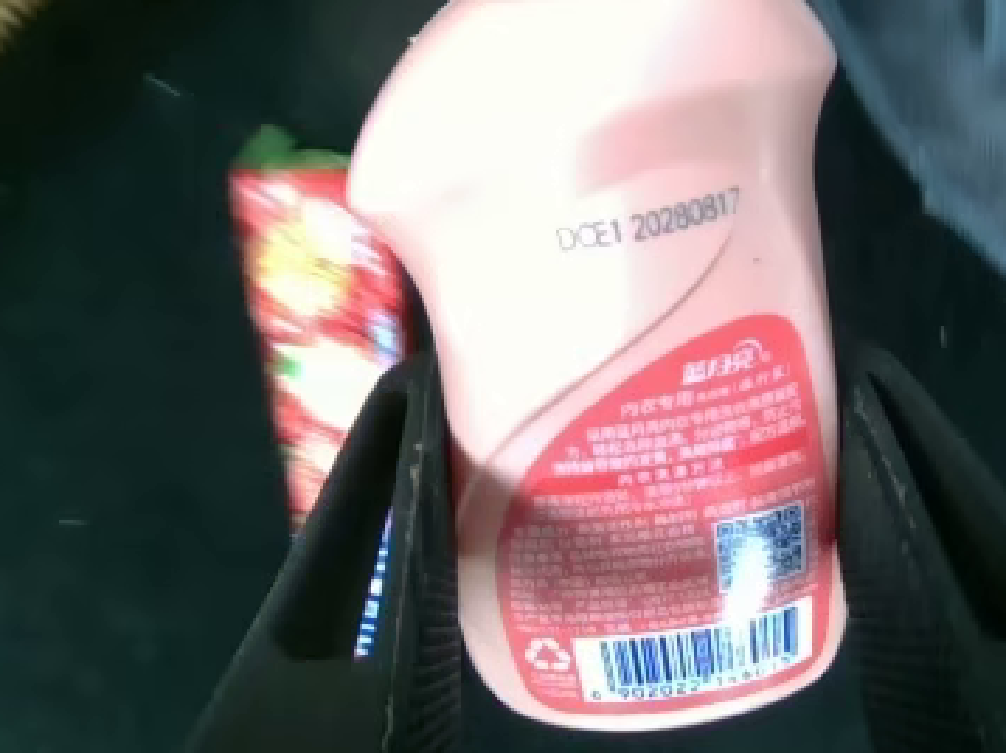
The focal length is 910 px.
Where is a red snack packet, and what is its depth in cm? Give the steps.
Location: (302, 321)
Edges: (258, 331), (401, 303)
Size in pixels = √((401 - 258)² + (331 - 303)²) = 146 px
Real size ≈ 3.1 cm
Depth = focal length · real size / size in pixels = 910 · 3.1 / 146 = 19.3 cm
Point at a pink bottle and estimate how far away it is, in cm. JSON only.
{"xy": [619, 321], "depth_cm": 9.1}
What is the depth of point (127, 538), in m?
0.220
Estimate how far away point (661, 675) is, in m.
0.107
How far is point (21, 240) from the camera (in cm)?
19.7
